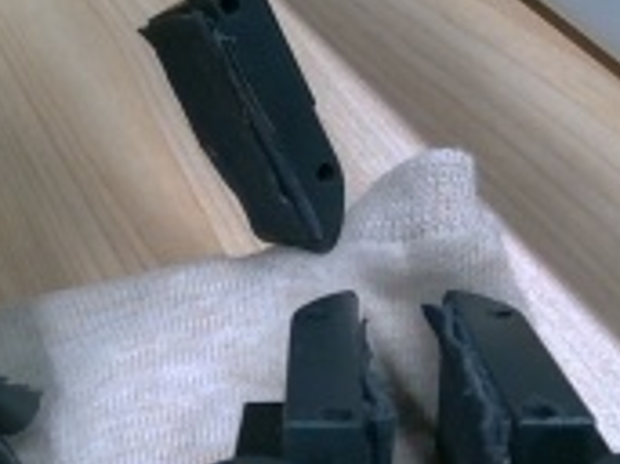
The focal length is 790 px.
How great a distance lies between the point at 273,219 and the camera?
12.6cm

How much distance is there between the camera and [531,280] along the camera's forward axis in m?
0.145

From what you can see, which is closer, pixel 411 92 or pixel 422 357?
pixel 422 357

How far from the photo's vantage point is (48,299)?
0.114m

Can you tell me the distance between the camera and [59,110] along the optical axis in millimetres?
186

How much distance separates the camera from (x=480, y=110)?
172 mm

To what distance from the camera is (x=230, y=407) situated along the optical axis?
0.097 metres

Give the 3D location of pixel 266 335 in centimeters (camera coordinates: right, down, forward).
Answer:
(-0.6, 1.3, 10.1)

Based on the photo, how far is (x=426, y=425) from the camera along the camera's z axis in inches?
3.49

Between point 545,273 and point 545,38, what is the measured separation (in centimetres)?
6.4

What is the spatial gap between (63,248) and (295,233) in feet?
0.207

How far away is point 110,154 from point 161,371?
0.087 metres

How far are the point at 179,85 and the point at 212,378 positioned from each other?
0.050 m

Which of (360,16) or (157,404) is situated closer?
(157,404)

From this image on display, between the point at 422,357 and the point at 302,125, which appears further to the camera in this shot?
the point at 302,125

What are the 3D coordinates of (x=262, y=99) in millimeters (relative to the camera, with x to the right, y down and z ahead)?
(-7, -18, 114)

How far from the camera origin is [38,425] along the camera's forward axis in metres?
0.099

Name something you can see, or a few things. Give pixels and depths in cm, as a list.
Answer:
- cloth [146,360]: 10.2 cm
